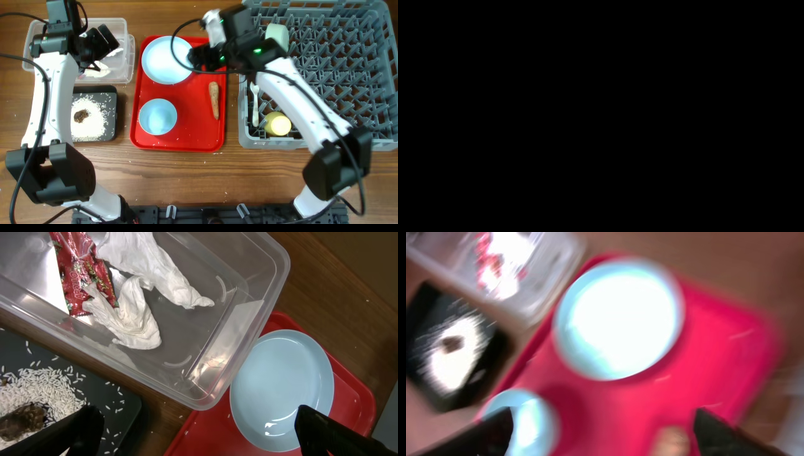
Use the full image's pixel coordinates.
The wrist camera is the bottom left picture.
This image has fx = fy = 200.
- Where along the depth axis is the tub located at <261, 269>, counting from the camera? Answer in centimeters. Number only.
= 23.8
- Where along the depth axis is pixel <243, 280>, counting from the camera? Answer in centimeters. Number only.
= 29.1
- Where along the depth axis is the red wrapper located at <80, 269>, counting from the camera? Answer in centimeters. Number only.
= 23.6
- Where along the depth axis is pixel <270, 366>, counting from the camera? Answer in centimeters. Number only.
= 31.5
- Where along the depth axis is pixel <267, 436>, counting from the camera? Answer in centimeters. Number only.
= 31.1
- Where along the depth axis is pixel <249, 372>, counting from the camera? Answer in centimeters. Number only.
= 30.4
